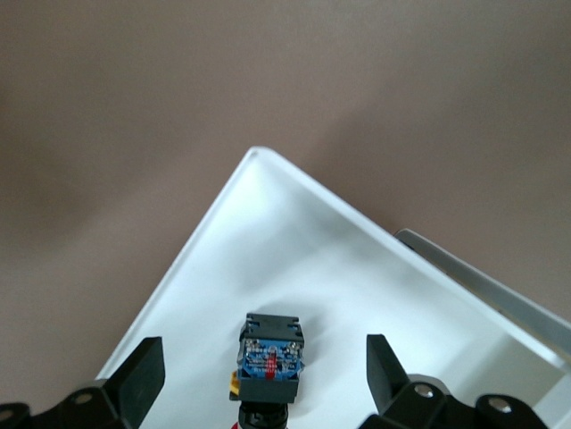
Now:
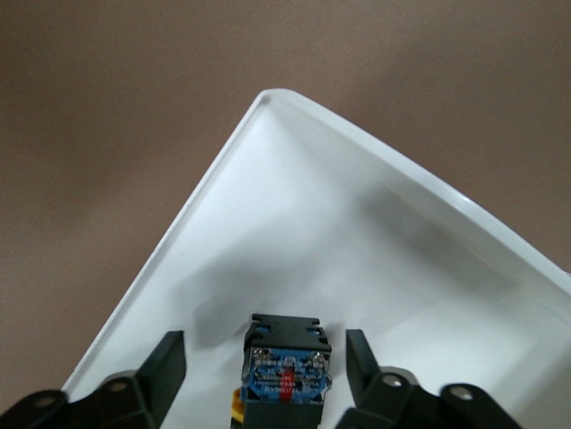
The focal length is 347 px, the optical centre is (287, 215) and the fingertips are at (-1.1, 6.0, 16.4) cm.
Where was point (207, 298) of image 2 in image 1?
[213, 301]
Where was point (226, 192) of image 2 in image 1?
[225, 222]
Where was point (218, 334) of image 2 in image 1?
[221, 328]
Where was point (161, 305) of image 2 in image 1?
[179, 305]
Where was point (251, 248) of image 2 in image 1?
[245, 264]
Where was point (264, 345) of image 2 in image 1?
[253, 337]
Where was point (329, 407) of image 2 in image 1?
[303, 384]
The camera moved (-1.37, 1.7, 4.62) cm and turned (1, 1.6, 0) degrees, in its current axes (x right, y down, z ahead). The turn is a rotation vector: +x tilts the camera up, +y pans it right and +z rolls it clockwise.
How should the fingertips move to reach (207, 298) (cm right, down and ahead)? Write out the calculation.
In image 1: (213, 301)
Lens distortion: small
Without the rotation = (213, 301) rotated by (-1, -1.6, 0) degrees = (202, 308)
Parallax in y = 308 - 298 = 10 px
Pixels from centre = 308 - 215 = 93 px
Depth = (focal length · move down - pixels from centre · move ahead) / parallax = (347 · 1.7 - 93 · 4.62) / 10 = (589.9 - 429.66) / 10 = 160.24 / 10 = 16.0 cm
Right of the camera = (x - centre x) · depth / focal length = (207 - 287) · 16.0 / 347 = -3.7 cm
Down from the camera = (y - centre y) · depth / focal length = (298 - 215) · 16.0 / 347 = 3.8 cm
From the fingertips = (right, down, depth) - fingertips = (-3.7, 3.8, 16.0) - (-1.1, 6.0, 16.4) = (-2.6, -2.2, -0.4) cm
Between the fingers? no
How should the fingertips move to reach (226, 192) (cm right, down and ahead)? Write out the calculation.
In image 1: (225, 222)
Lens distortion: small
Without the rotation = (225, 222) rotated by (-1, -1.6, 0) degrees = (215, 228)
Parallax in y = 228 - 192 = 36 px
Pixels from centre = 228 - 215 = 13 px
Depth = (focal length · move down - pixels from centre · move ahead) / parallax = (347 · 1.7 - 13 · 4.62) / 36 = (589.9 - 60.06) / 36 = 529.84 / 36 = 14.7 cm
Right of the camera = (x - centre x) · depth / focal length = (226 - 287) · 14.7 / 347 = -2.6 cm
Down from the camera = (y - centre y) · depth / focal length = (192 - 215) · 14.7 / 347 = -1.0 cm
From the fingertips = (right, down, depth) - fingertips = (-2.6, -1.0, 14.7) - (-1.1, 6.0, 16.4) = (-1.5, -7.0, -1.7) cm
Between the fingers? no
